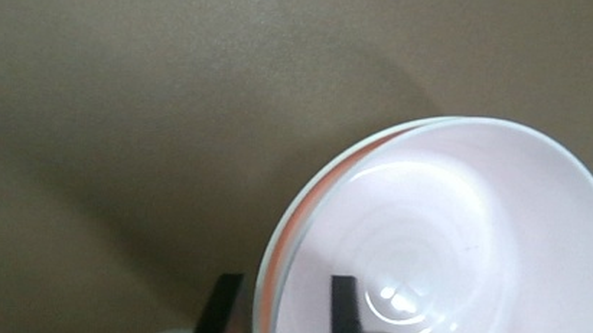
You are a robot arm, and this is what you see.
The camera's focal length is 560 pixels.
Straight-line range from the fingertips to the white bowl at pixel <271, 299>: 0.007 m.
